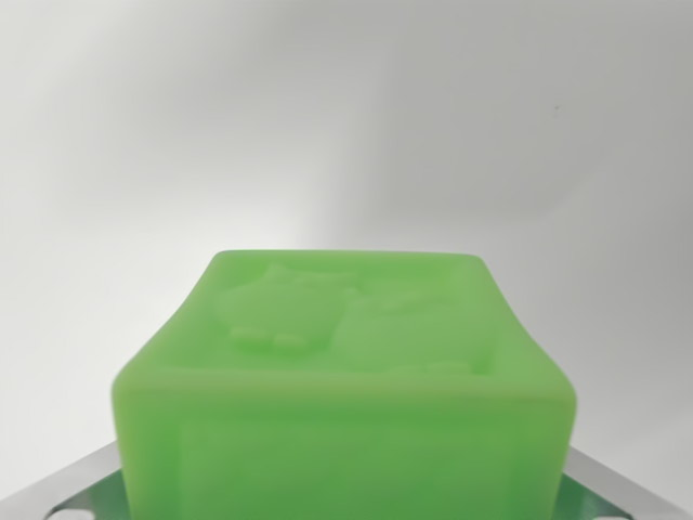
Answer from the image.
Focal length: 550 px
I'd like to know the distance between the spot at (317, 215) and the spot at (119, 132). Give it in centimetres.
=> 6.9 cm
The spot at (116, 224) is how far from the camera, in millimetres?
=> 187 mm
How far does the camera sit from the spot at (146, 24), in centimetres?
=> 16.8 cm
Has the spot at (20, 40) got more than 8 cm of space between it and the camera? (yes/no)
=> yes
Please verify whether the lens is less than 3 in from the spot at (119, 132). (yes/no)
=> no
